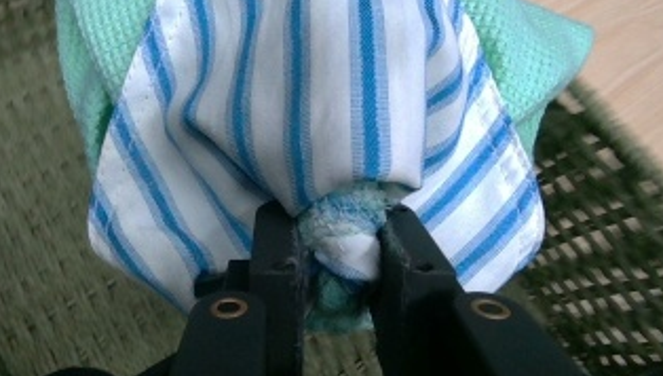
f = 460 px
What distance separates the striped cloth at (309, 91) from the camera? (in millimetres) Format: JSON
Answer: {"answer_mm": 87}
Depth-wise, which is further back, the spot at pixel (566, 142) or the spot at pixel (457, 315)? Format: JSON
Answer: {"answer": "spot at pixel (566, 142)"}
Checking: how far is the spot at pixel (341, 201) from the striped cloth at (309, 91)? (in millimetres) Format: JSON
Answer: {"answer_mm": 22}
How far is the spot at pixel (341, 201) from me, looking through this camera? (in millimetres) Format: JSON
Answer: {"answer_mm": 91}
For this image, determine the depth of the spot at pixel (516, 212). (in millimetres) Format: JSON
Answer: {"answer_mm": 109}
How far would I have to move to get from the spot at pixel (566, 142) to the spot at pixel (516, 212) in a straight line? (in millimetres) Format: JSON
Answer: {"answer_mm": 96}
